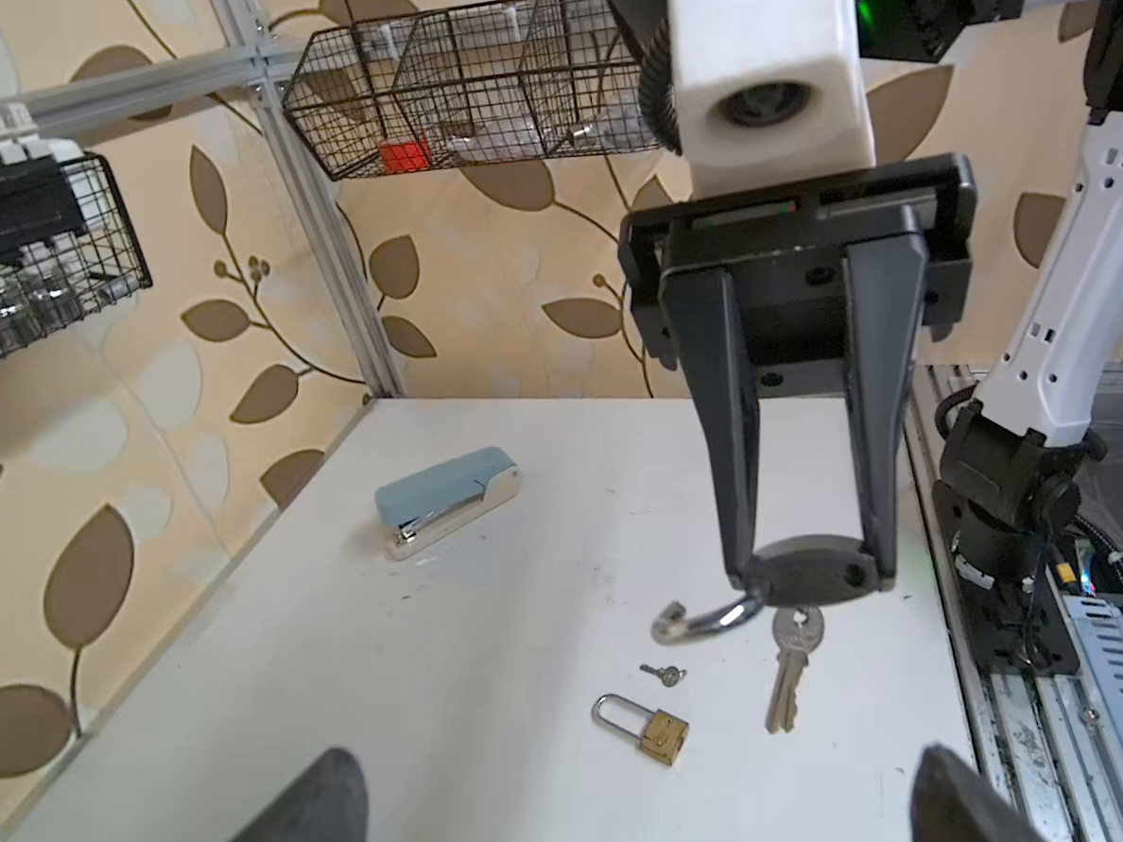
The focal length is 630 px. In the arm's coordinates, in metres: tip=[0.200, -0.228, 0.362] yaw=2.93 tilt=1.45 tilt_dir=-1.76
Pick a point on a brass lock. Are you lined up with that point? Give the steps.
Brass lock: at (663, 734)
Spot straight below the gripper: below the picture
Error right in the picture ~ -0.035 m
Error up in the picture ~ 0.217 m
Picture right, in the arm's axes = (cos(yaw), sin(yaw)) = (cos(2.93), sin(2.93)) = (-0.978, 0.210)
Picture up, in the arm's axes = (-sin(yaw), cos(yaw)) = (-0.210, -0.978)
Move = error right * picture right + error up * picture up = -0.035 * (-0.978, 0.210) + 0.217 * (-0.210, -0.978) = (-0.011, -0.220) m
Target = tip + move = (0.200, -0.228) + (-0.011, -0.220) = (0.189, -0.448) m
Distance to move = sqrt((-0.011)**2 + (-0.220)**2) = 0.220 m
Lined up (within 0.02 m)? 0.220 >= 0.02, so no
